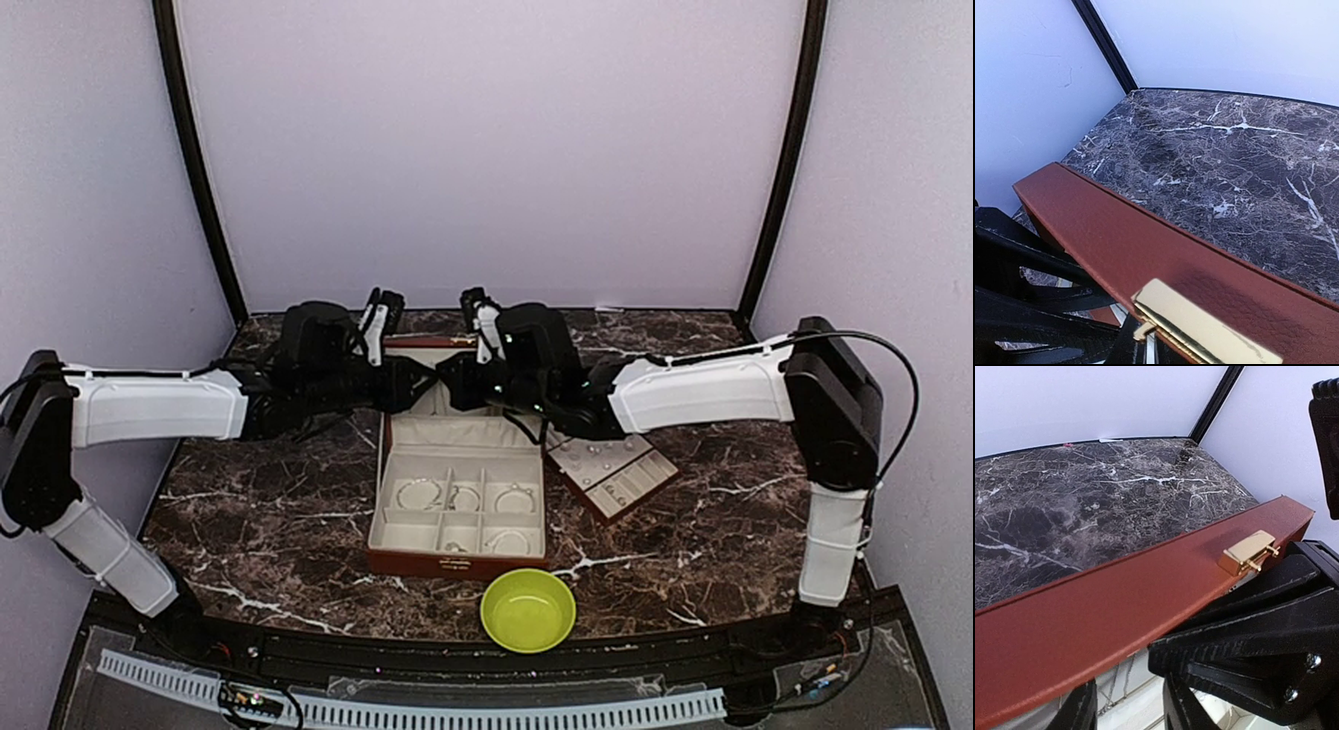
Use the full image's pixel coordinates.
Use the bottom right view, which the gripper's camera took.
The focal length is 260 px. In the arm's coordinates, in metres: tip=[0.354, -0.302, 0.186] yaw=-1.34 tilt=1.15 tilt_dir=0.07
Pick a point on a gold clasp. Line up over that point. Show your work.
Gold clasp: pixel (1249, 550)
Spot straight below the gripper: (1070, 712)
Error right in the picture ~ 0.040 m
Error up in the picture ~ 0.048 m
Picture right, in the arm's axes = (cos(yaw), sin(yaw)) = (cos(-1.34), sin(-1.34)) = (0.229, -0.973)
Picture up, in the arm's axes = (-sin(yaw), cos(yaw)) = (0.973, 0.229)
Move = error right * picture right + error up * picture up = 0.040 * (0.229, -0.973) + 0.048 * (0.973, 0.229) = (0.056, -0.028) m
New position = tip + move = (0.354, -0.302) + (0.056, -0.028) = (0.410, -0.330) m
Length of the move = sqrt(0.056**2 + (-0.028)**2) = 0.063 m
Lined up to begin with (within 0.02 m)? 0.063 >= 0.02, so no
